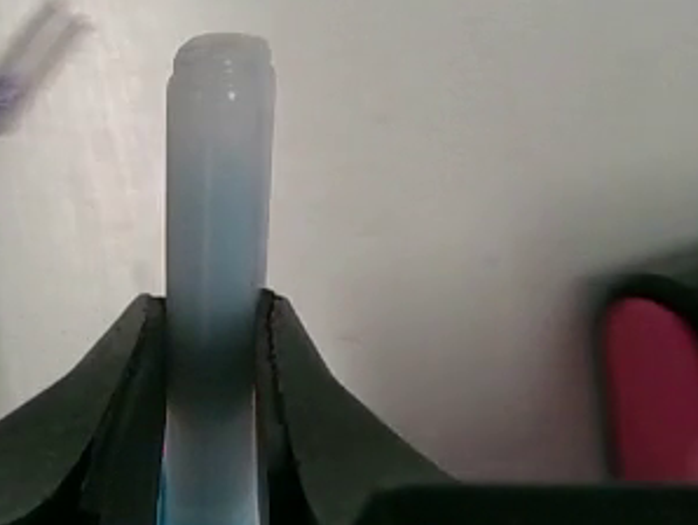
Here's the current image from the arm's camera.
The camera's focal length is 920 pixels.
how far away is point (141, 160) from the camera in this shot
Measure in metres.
It's roughly 0.294 meters from the lens.
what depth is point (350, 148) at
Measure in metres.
0.329 meters.
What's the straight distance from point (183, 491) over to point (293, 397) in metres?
Best guess: 0.058 meters.
